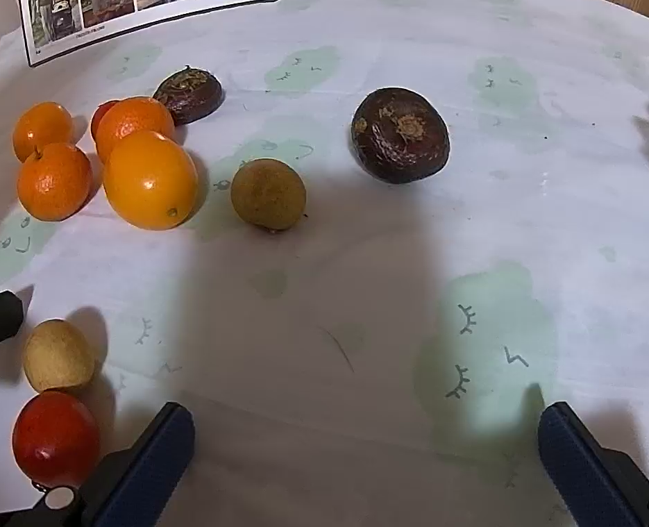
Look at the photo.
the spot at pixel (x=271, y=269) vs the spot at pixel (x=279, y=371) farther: the spot at pixel (x=271, y=269)
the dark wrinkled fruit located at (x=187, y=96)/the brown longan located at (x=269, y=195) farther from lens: the dark wrinkled fruit
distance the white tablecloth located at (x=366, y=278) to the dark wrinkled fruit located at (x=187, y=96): 146 mm
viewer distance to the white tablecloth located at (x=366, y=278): 143 mm
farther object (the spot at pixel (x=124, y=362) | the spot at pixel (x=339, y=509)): the spot at pixel (x=124, y=362)
